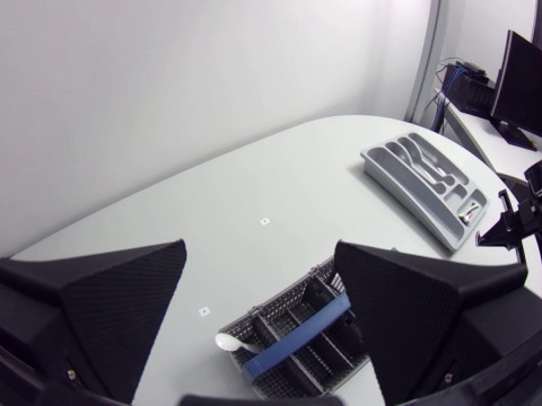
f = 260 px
Prompt: Distance, the spot at pixel x=370, y=230 to the spot at pixel x=376, y=212? Report lengths in cm. Return JSON.
Response: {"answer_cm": 6.0}

Prompt: Need the closer of the spot at pixel x=435, y=107 and the spot at pixel x=370, y=230 to the camera. Return JSON.
Response: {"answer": "spot at pixel x=370, y=230"}

Prompt: Work out how far the spot at pixel x=409, y=346 is from the spot at pixel x=435, y=107. Report lengths in cm. Return JSON.
Response: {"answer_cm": 172.1}

Prompt: Which is closer to the camera if you compare the spot at pixel x=409, y=346 and the spot at pixel x=344, y=204? Return JSON.
Response: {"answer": "spot at pixel x=409, y=346"}

Prompt: Report the depth value at the spot at pixel x=376, y=212. Report lengths in cm. Return JSON.
Response: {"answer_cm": 57.8}

Prompt: Distance between the spot at pixel x=98, y=204 and the spot at pixel x=350, y=187 please
Report lengths in cm. Return JSON.
Response: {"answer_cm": 67.0}

Prompt: Let me know the depth of the spot at pixel x=350, y=187. Report lengths in cm. Return JSON.
Response: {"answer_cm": 63.5}

Prompt: Say the depth of the spot at pixel x=98, y=204. Report lengths in cm. Return JSON.
Response: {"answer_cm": 57.6}

